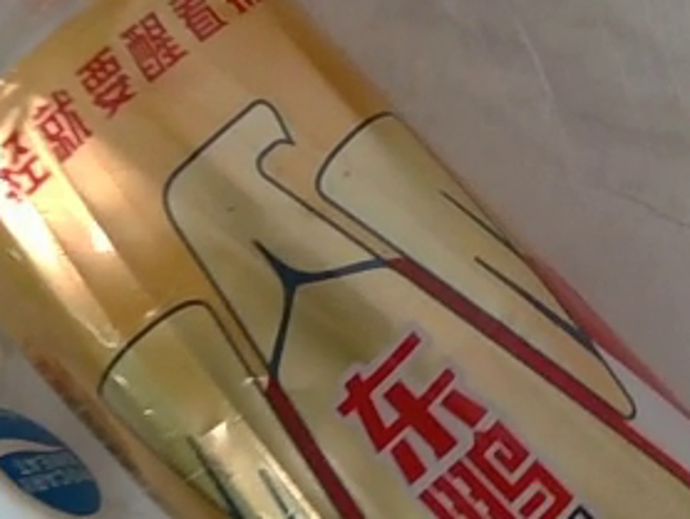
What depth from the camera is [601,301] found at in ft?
0.596

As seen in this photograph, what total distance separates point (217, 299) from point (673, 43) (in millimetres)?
106

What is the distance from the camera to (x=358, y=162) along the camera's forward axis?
12.2cm

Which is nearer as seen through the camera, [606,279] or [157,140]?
[157,140]

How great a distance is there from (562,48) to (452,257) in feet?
0.234

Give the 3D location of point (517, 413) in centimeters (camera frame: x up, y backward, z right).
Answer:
(-1.8, -11.8, 2.1)

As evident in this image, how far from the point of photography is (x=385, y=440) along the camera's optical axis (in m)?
0.118

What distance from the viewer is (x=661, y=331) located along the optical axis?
0.598 ft

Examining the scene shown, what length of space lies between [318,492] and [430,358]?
21 millimetres

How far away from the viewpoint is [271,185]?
0.386 ft

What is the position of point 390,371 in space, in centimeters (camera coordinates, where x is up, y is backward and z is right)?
(-1.3, -11.7, 0.5)

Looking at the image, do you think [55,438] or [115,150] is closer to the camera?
[115,150]

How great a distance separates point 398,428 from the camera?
0.117 meters

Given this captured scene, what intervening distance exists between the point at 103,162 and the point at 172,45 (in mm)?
17

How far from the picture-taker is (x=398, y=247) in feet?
0.395

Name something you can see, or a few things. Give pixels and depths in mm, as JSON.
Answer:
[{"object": "gold-and-red bottle", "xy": [371, 448], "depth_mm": 118}]

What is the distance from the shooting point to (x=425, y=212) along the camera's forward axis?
12.3cm
